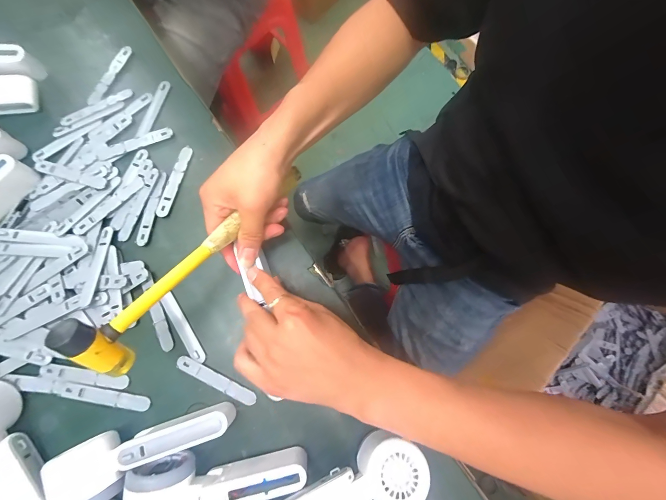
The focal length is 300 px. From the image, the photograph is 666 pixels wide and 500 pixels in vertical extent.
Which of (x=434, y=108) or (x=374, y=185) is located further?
(x=434, y=108)

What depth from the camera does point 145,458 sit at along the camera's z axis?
274 millimetres

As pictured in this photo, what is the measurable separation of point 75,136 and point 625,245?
0.626m

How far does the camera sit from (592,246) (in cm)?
30.0

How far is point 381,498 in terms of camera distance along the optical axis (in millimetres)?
259

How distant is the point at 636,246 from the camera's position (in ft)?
0.905

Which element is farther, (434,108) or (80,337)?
(434,108)

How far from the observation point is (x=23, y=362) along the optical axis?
0.322 meters

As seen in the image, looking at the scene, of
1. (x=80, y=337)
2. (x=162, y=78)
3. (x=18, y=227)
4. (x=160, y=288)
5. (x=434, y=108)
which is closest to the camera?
(x=80, y=337)

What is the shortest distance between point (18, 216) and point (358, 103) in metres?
0.421

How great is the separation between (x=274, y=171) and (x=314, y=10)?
1.324 meters

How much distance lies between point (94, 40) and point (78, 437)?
500 mm

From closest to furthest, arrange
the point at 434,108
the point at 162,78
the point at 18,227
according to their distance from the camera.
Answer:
1. the point at 18,227
2. the point at 162,78
3. the point at 434,108

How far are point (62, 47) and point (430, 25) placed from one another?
1.600 feet

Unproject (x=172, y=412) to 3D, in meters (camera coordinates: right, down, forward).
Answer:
(-0.173, 0.176, 0.321)

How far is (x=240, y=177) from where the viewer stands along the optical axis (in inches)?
10.97

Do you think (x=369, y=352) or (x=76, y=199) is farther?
(x=76, y=199)

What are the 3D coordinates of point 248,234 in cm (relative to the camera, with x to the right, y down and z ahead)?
(-8.4, -1.6, 29.6)

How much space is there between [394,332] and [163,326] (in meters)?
0.394

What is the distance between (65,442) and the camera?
31.0cm

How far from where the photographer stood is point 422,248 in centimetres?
49.7

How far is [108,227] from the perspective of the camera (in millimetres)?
352

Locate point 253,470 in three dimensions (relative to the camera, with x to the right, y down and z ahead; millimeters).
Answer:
(-76, 211, 284)
